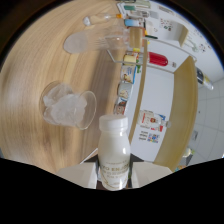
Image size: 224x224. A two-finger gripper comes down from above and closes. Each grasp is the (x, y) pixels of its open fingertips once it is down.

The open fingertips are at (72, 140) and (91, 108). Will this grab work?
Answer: No

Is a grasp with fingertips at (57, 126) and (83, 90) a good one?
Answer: Yes

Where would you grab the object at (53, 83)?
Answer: [[64, 131], [77, 82]]

